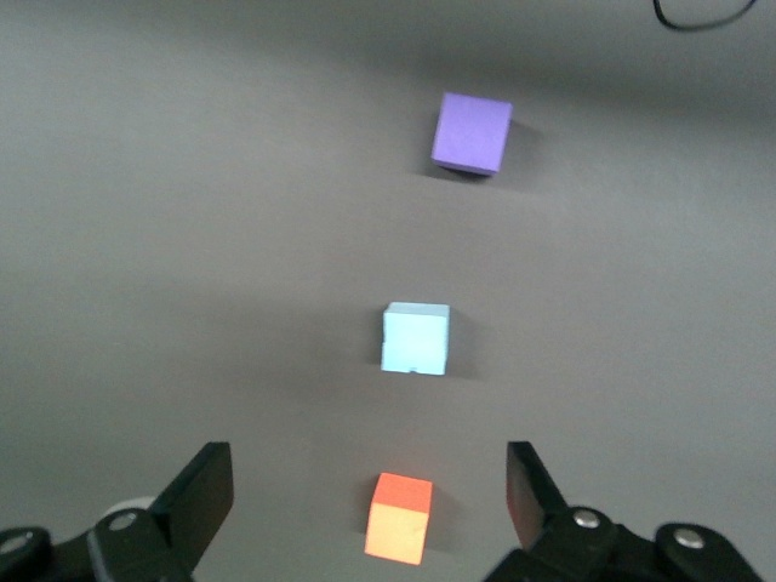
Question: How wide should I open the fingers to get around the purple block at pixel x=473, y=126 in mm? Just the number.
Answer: 63

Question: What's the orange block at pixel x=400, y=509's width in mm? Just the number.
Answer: 60

